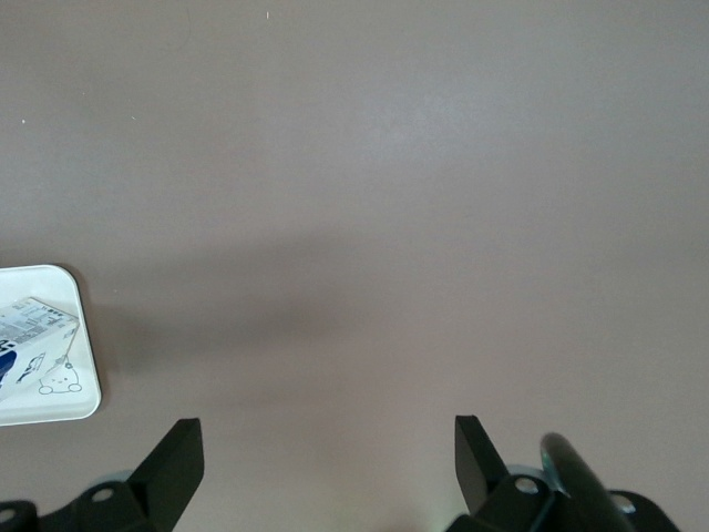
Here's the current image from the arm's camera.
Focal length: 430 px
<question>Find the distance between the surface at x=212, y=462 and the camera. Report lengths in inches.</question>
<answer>24.6</answer>
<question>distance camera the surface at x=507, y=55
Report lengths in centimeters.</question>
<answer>51.4</answer>
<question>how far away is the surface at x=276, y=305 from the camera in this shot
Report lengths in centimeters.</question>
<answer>57.6</answer>
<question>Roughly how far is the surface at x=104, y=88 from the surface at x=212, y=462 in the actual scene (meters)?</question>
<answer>0.525</answer>
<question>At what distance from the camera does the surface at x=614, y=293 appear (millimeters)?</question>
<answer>577</answer>
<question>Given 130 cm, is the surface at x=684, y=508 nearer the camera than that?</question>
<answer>Yes</answer>
